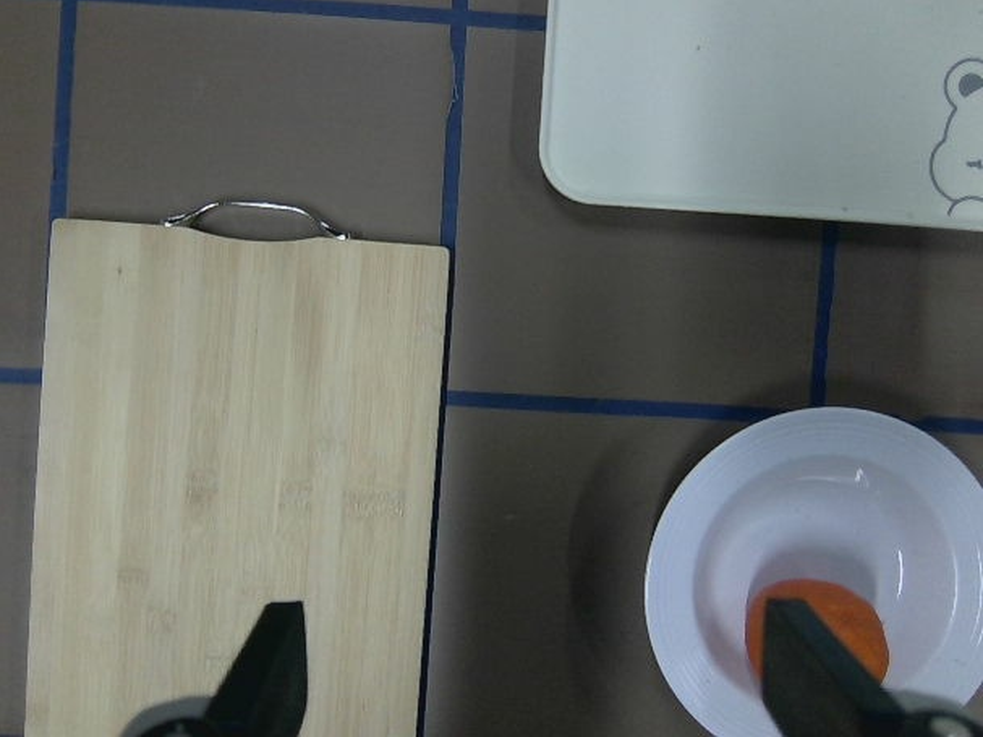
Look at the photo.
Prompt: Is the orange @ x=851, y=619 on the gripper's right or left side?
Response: right

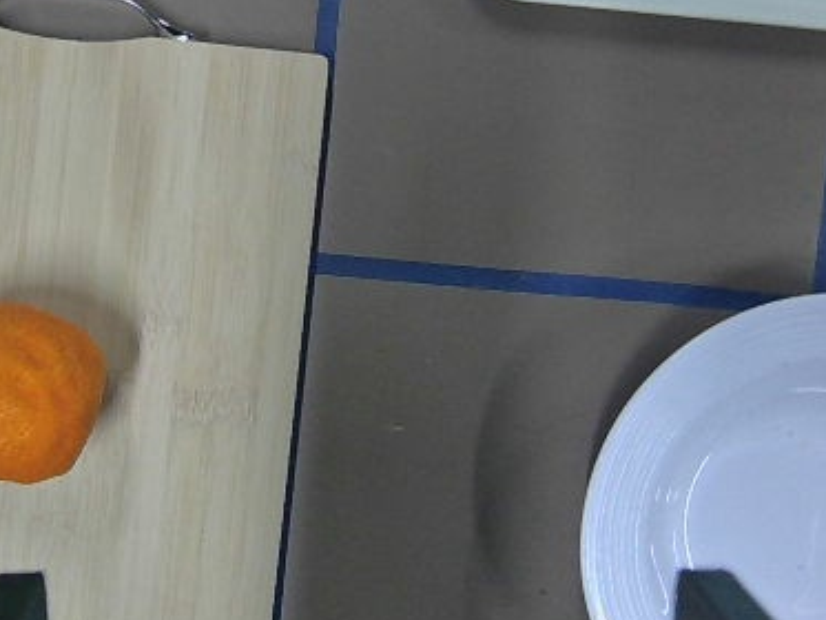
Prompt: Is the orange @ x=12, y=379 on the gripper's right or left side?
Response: left

